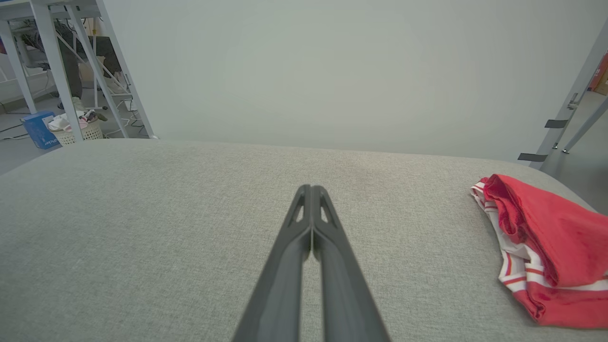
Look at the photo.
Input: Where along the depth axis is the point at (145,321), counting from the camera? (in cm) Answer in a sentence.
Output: The camera sees the point at (145,321) at a depth of 20.1 cm.
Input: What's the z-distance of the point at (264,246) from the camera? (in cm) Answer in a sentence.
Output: Seen from the camera, the point at (264,246) lies at a depth of 25.9 cm.
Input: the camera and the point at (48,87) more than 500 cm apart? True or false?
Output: false
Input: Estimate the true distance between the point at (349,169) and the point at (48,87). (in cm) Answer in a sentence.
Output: In the real scene, the point at (349,169) and the point at (48,87) are separated by 353.8 cm, point to point.
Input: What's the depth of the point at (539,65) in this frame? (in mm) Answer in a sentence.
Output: The point at (539,65) appears at a camera distance of 474 mm.
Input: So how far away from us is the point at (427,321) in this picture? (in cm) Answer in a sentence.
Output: Measured from the camera, the point at (427,321) is 19.3 cm away.
